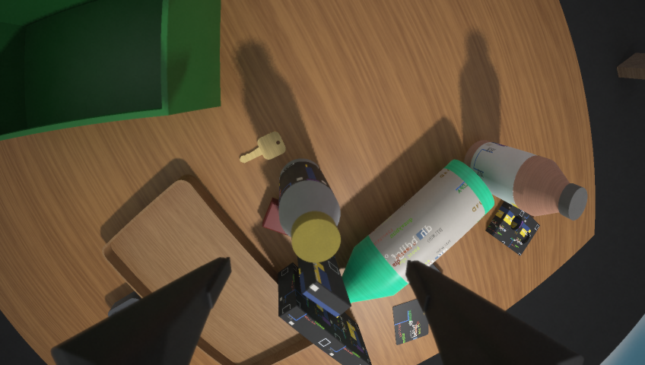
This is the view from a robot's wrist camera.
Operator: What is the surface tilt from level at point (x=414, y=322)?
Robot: 0°
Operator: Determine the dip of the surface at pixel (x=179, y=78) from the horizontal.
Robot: 90°
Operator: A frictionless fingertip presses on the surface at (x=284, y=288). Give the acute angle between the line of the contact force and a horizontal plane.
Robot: 0°
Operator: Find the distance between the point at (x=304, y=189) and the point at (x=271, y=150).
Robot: 102 mm
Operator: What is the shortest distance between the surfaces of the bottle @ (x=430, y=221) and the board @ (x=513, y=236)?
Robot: 64 mm
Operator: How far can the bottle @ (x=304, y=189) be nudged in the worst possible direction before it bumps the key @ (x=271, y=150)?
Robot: 12 mm
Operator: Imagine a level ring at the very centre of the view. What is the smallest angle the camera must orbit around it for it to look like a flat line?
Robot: 72°
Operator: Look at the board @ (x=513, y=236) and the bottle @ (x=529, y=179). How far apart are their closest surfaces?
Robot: 43 mm
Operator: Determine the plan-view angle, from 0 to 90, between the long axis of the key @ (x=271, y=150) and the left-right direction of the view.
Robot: 23°
